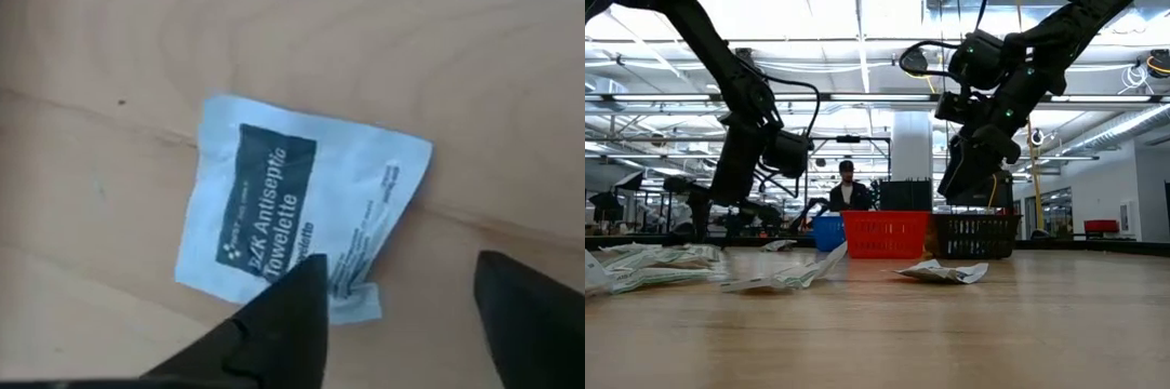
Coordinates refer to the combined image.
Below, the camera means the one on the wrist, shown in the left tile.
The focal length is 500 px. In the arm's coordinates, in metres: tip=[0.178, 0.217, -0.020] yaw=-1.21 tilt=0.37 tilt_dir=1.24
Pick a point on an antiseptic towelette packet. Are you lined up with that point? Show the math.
Antiseptic towelette packet: at (295, 203)
Where the gripper would land: (400, 269)
Offset right in the picture: about -0.022 m
Offset up in the picture: about 0.015 m
Picture right, in the arm's axes = (cos(yaw), sin(yaw)) = (cos(-1.21), sin(-1.21)) = (0.353, -0.936)
Picture up, in the arm's axes = (-sin(yaw), cos(yaw)) = (0.936, 0.353)
Move = offset right * picture right + offset up * picture up = -0.022 * (0.353, -0.936) + 0.015 * (0.936, 0.353) = (0.006, 0.026) m
New position = tip + move = (0.178, 0.217) + (0.006, 0.026) = (0.184, 0.243) m
Length of the move = sqrt(0.006^2 + 0.026^2) = 0.027 m
Lined up (within 0.02 m)? 0.027 >= 0.02, so no
